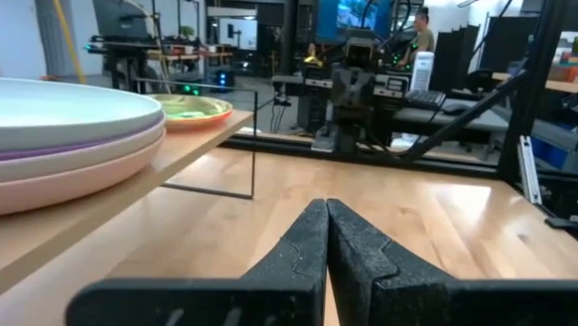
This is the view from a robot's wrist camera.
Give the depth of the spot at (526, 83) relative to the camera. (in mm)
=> 641 millimeters
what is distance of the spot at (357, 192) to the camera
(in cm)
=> 59.6 centimeters
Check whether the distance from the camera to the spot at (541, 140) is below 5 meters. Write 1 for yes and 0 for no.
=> 1
